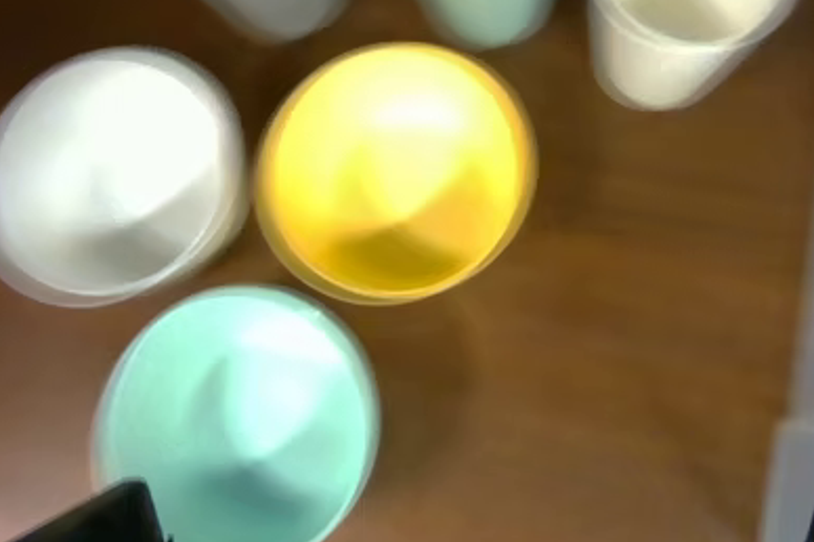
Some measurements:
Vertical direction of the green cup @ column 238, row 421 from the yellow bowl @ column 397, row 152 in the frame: down
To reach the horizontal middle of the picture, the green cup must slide right.
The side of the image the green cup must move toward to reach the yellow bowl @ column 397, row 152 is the right.
